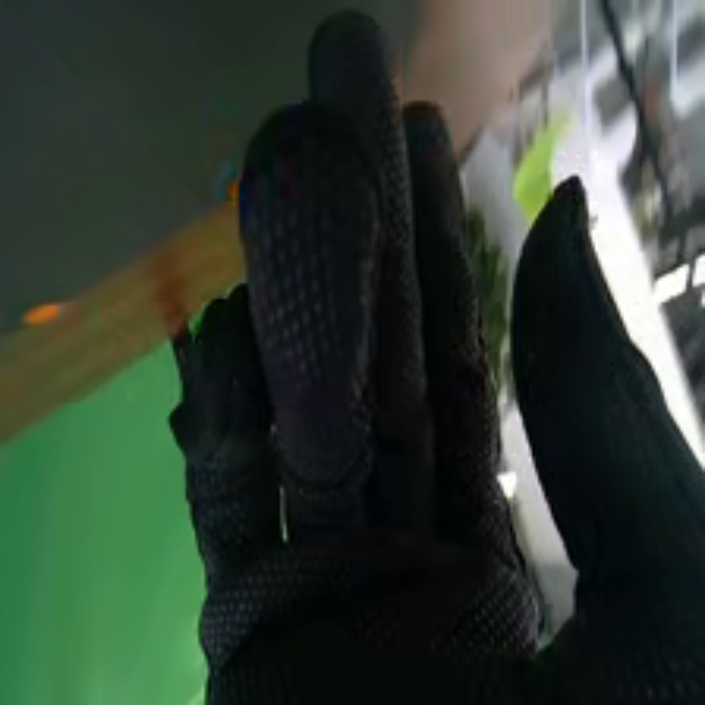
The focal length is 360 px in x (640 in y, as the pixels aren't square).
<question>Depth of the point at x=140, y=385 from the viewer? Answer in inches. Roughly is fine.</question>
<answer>44 inches</answer>
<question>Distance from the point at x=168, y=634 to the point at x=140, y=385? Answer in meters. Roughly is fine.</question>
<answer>0.44 meters</answer>
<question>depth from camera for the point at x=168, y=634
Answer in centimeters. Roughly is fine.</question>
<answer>108 centimeters</answer>
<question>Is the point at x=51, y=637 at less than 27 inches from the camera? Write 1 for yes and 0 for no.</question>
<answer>0</answer>
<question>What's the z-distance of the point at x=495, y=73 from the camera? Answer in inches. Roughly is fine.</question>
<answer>17 inches</answer>
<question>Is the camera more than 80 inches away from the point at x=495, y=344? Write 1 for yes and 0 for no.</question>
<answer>1</answer>
